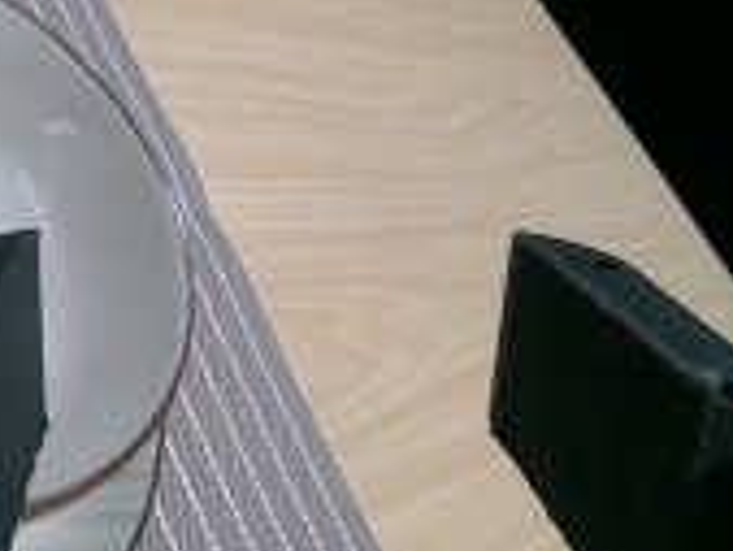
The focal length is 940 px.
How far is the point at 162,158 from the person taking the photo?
32.0 cm

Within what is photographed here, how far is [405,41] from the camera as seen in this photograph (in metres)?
0.534

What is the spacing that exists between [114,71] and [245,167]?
61 mm

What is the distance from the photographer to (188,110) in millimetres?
348

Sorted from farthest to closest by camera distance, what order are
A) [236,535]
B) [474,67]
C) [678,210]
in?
[678,210] > [474,67] > [236,535]

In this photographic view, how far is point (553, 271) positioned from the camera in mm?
97

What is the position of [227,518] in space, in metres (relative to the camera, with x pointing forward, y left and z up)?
(0.259, 0.039, -0.067)

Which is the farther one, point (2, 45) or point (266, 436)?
point (266, 436)

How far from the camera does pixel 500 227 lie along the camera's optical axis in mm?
489

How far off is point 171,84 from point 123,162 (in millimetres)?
164

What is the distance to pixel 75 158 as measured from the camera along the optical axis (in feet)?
0.630

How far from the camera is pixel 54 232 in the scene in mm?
192

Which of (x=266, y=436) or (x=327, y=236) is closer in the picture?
(x=266, y=436)

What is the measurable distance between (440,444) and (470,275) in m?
0.109

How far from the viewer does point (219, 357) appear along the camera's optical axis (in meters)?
0.290

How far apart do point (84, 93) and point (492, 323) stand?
27.1 cm

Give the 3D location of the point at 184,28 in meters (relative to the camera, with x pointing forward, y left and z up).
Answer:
(0.375, 0.074, 0.101)

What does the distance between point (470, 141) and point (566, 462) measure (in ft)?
1.429

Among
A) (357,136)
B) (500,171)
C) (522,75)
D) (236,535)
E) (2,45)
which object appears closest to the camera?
(2,45)

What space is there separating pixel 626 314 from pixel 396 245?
321mm

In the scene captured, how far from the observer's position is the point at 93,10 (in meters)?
0.337

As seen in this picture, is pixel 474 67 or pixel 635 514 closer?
pixel 635 514

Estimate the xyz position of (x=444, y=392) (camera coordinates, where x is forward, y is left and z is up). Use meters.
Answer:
(0.373, -0.028, -0.044)
